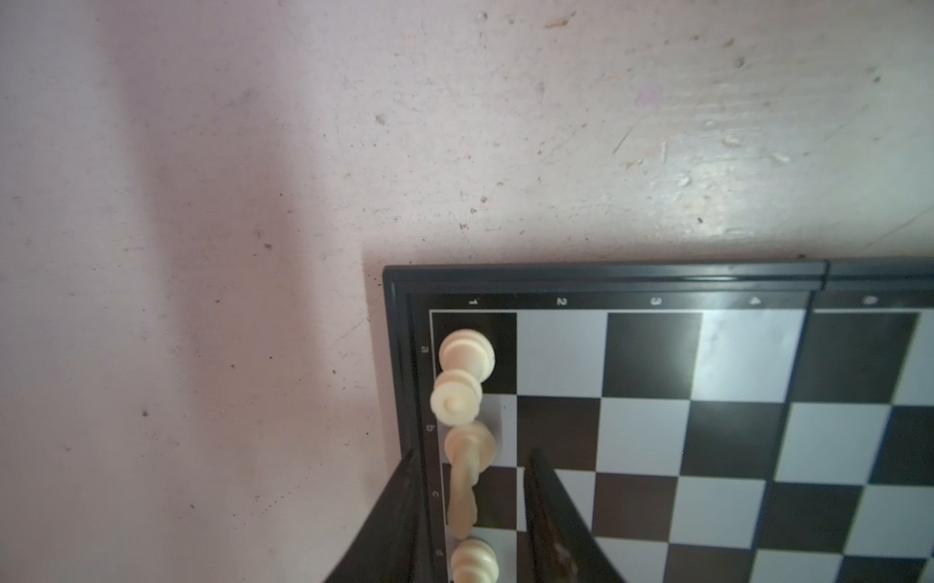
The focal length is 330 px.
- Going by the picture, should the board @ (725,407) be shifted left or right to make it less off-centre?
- Left.
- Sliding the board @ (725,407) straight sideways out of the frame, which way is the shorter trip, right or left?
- Right.
